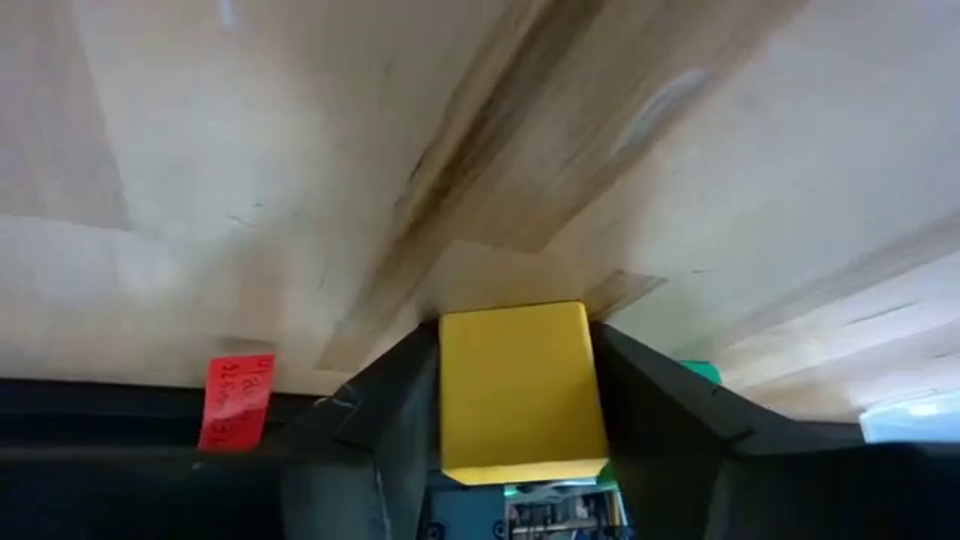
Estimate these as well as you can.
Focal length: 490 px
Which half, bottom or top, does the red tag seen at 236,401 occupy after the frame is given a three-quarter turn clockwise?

Bottom.

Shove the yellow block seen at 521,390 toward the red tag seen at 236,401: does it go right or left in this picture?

Left.

